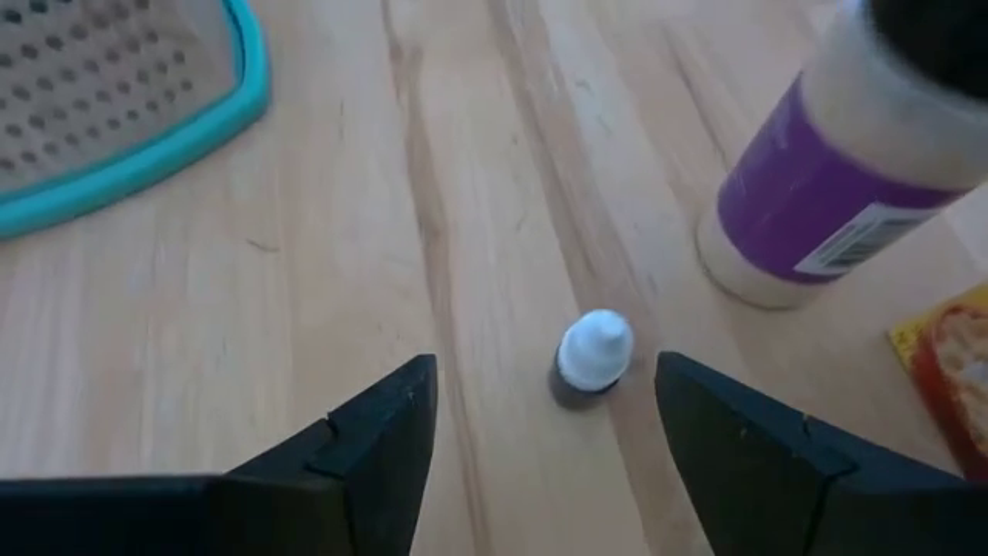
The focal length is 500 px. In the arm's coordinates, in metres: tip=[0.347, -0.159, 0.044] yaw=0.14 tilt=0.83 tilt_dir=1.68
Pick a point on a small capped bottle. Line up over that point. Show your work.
Small capped bottle: at (595, 354)
Where the gripper would land: (527, 417)
Gap right in the image ≈ 0.013 m
Gap up in the image ≈ 0.006 m
Image right, in the arm's axes = (cos(yaw), sin(yaw)) = (cos(0.14), sin(0.14)) = (0.990, 0.140)
Image up, in the arm's axes = (-sin(yaw), cos(yaw)) = (-0.140, 0.990)
Move = gap right × image right + gap up × image up = 0.013 × (0.990, 0.140) + 0.006 × (-0.140, 0.990) = (0.012, 0.008) m
Goal = tip + move = (0.347, -0.159) + (0.012, 0.008) = (0.359, -0.151) m
Distance to move = √(0.012² + 0.008²) = 0.014 m
Lined up to begin with (within 0.02 m)? 0.014 < 0.02, so yes
